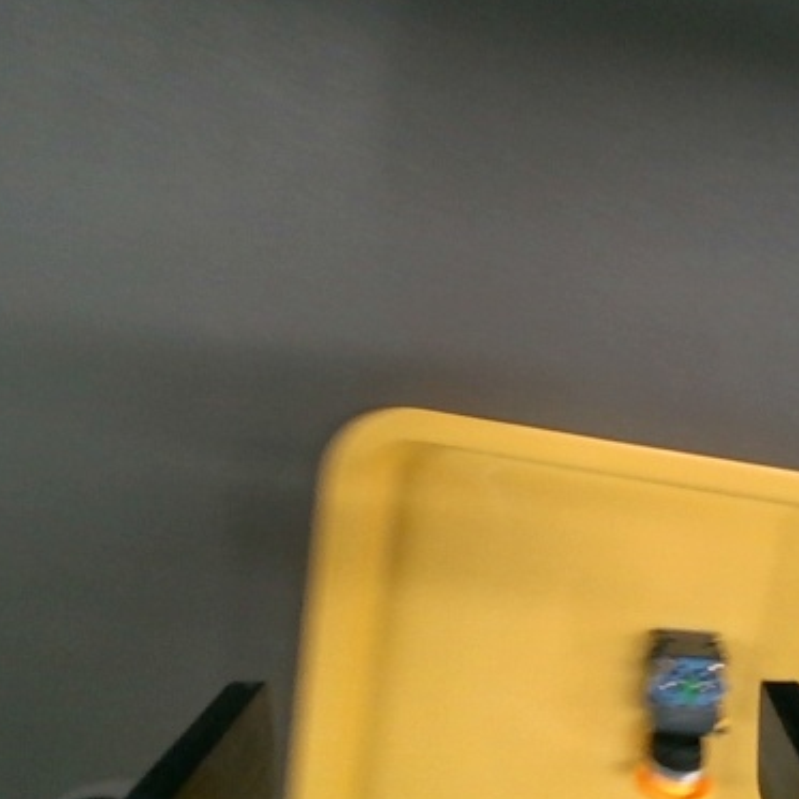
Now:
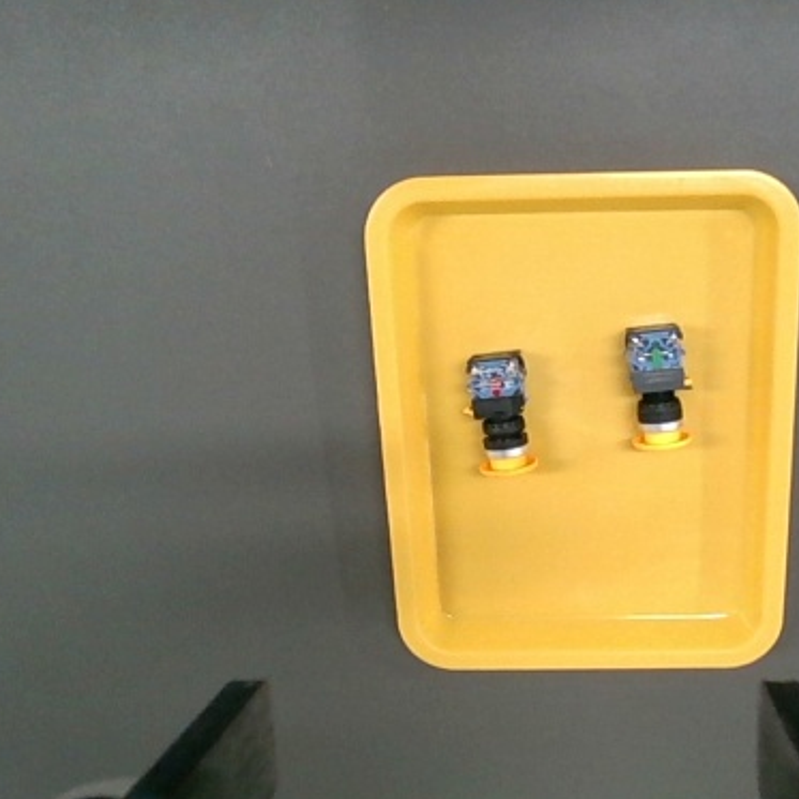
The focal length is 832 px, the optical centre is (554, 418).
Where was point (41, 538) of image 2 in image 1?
out of view
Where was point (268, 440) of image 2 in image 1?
[152, 673]
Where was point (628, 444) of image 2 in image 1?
[623, 769]
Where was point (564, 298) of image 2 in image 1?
[578, 576]
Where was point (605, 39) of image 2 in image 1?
[699, 268]
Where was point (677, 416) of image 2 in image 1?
[697, 765]
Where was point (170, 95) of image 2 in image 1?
[104, 217]
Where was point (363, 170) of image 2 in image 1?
[345, 365]
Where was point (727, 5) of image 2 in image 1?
out of view
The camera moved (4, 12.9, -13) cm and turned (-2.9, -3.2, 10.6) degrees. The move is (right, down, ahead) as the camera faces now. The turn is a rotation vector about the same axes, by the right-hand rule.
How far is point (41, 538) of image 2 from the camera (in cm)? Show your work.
In image 1: out of view, so can't triangulate
Estimated depth ~ 59.8 cm
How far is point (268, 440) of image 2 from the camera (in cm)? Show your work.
In image 1: (152, 673)
Lens distortion: small
Corrected for the turn = (152, 673) rotated by (2.9, 3.2, -10.6) degrees = (261, 685)
Disparity in y = 685 - 440 = 245 px
Pixels from centre = 685 - 418 = 267 px
Depth = (focal length * move down - pixels from centre * move ahead) / disparity = (832 * 12.9 - 267 * (-13)) / 245 = (10732.8 - (-3471)) / 245 = 14203.8 / 245 = 58.0 cm
